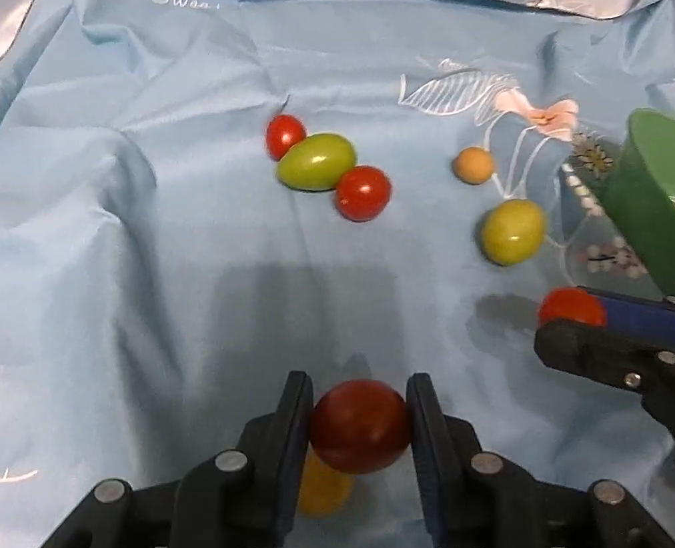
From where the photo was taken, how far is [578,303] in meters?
0.13

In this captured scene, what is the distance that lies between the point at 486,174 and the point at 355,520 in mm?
220

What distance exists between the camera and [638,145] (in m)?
0.20

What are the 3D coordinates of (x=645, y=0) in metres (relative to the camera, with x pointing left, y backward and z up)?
(-0.496, -0.412, 0.462)

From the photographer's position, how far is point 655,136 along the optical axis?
10.00 inches

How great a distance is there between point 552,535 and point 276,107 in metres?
0.25

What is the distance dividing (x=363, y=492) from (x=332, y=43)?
360 millimetres

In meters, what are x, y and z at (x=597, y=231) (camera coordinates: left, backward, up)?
(-0.163, -0.219, 0.028)

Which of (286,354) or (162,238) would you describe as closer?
(286,354)

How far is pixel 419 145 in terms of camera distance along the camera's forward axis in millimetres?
272

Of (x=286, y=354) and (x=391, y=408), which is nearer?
(x=391, y=408)

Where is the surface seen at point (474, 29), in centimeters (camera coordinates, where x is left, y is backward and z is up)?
(-16.3, -41.8, 30.4)

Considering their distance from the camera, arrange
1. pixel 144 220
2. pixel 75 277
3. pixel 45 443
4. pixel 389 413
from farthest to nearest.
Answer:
pixel 144 220 > pixel 75 277 > pixel 45 443 > pixel 389 413

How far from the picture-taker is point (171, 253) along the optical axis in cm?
20.1

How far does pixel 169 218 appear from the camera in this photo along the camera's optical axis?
0.21 metres

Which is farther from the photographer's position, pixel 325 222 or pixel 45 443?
pixel 325 222

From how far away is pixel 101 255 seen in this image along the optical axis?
0.16 meters

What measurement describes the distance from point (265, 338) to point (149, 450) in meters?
0.07

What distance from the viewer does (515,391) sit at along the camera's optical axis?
0.18m

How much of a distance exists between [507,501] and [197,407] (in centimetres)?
13.5

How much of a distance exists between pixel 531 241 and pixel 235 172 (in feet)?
0.58

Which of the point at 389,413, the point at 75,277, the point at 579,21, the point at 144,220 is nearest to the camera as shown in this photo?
the point at 389,413

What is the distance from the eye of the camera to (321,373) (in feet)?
0.58
